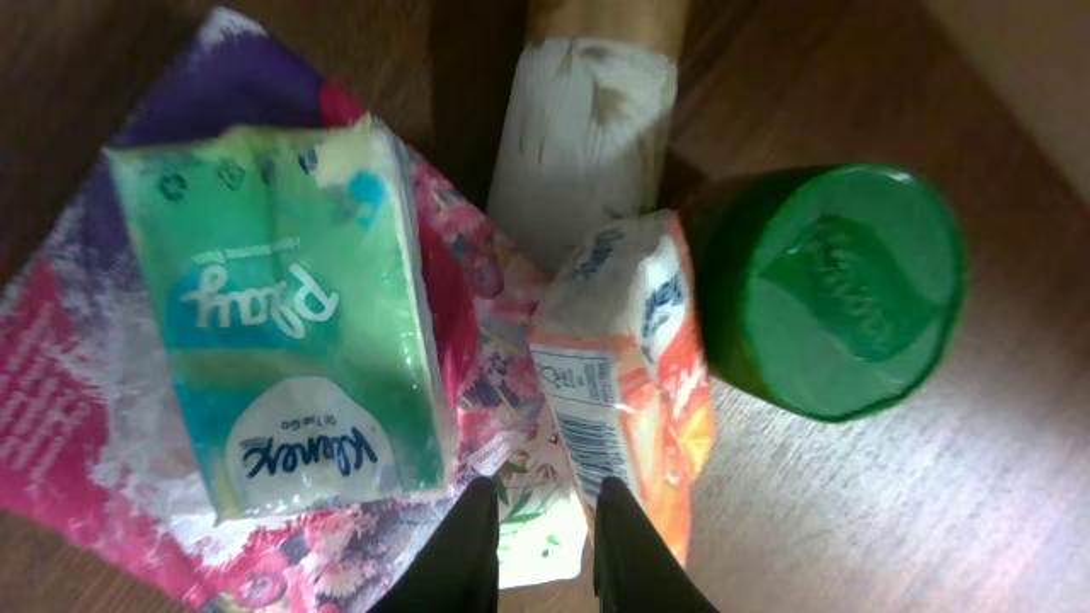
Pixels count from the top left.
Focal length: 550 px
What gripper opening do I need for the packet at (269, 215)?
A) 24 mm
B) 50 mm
B)
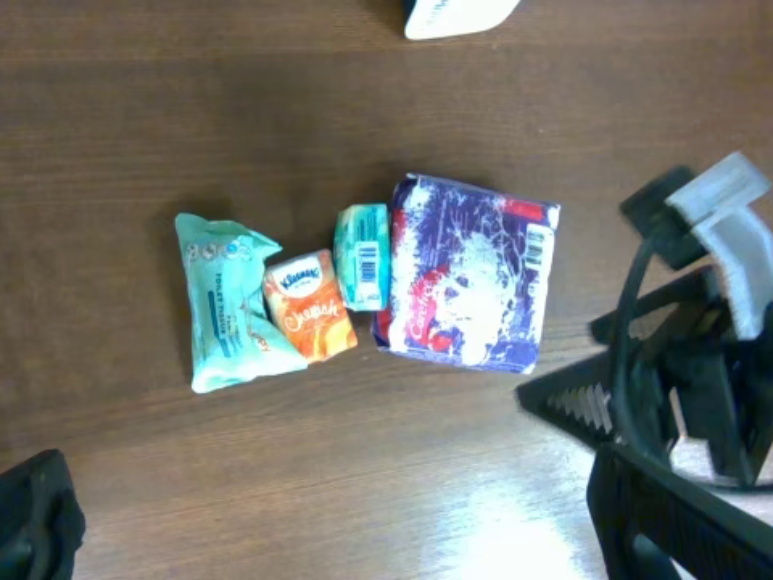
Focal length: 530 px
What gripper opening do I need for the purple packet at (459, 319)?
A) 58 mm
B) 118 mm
B)
